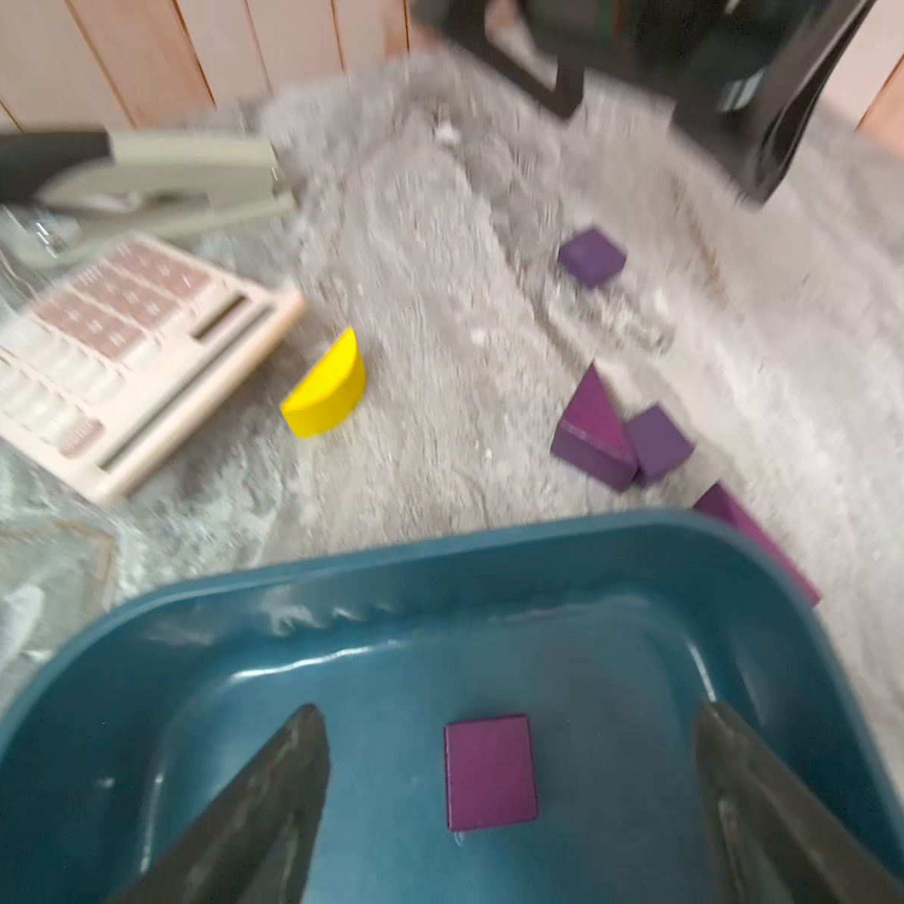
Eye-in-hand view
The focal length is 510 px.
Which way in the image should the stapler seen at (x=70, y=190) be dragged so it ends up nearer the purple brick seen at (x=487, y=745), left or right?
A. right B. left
A
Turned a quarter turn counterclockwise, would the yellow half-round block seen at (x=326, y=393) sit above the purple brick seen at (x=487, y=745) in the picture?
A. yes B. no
B
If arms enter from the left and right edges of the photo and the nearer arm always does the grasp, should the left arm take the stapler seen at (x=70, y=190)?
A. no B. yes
B
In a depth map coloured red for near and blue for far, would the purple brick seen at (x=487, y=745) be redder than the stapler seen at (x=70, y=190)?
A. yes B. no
A
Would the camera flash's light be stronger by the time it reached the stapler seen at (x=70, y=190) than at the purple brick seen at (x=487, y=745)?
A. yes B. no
B
